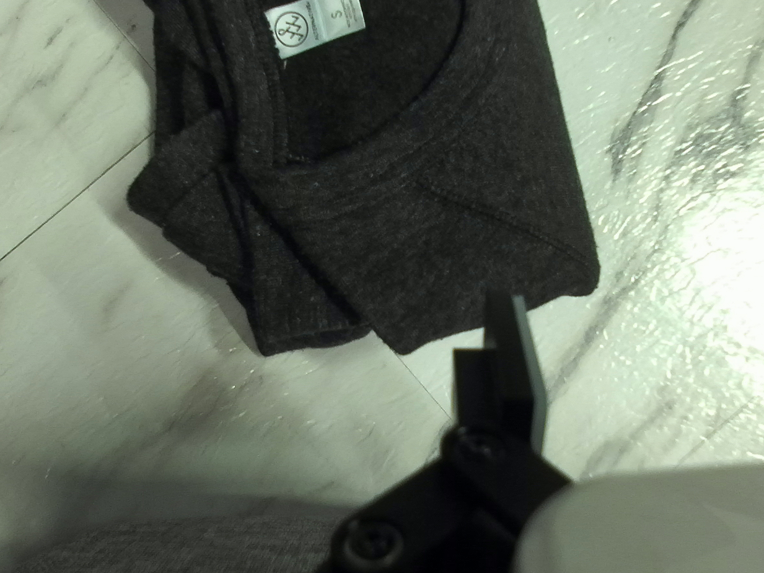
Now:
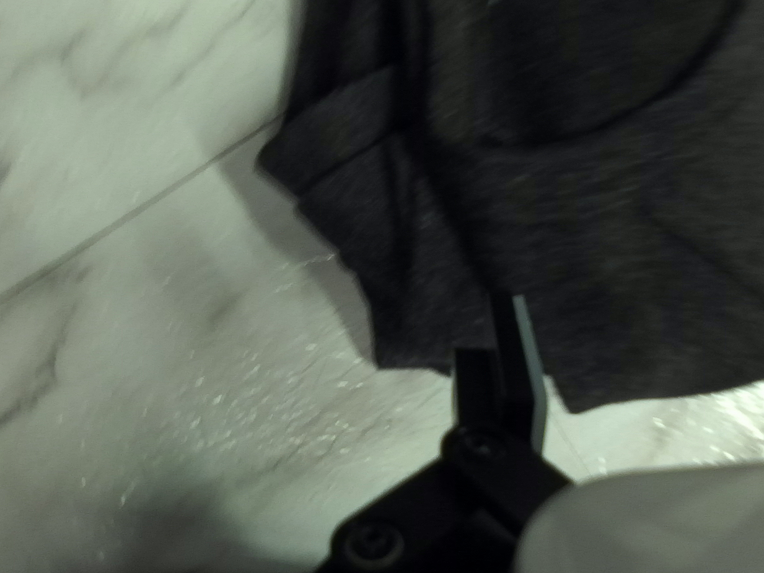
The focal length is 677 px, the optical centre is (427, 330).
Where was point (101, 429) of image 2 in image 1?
[24, 413]
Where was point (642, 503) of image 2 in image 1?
on the gripper
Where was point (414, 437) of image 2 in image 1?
[284, 387]
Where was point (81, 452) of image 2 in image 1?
[9, 434]
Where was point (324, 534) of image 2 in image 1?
[219, 480]
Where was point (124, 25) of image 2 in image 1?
[15, 85]
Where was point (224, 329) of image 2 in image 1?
[117, 317]
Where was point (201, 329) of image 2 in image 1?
[98, 319]
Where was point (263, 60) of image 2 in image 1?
[127, 97]
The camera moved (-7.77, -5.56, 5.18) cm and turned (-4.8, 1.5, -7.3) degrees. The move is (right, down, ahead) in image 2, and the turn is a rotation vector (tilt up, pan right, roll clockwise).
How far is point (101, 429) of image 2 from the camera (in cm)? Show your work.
Match in image 1: (24, 413)
Lens distortion: small
With the camera's turn undone = (24, 413) rotated by (4.8, -1.5, 7.3) degrees = (-3, 303)
Shift in y = 303 - 429 = -126 px
Pixels from centre = 303 - 330 = -27 px
Depth = (focal length × move down - pixels from centre × move ahead) / shift = (677 × (-5.56) - (-27) × 5.18) / (-126) = (-3764.12 - (-139.86)) / (-126) = -3624.26 / (-126) = 28.8 cm
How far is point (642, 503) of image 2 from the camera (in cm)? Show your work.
Match in image 1: it moves with the camera, so can't triangulate
Depth ≈ 7.7 cm
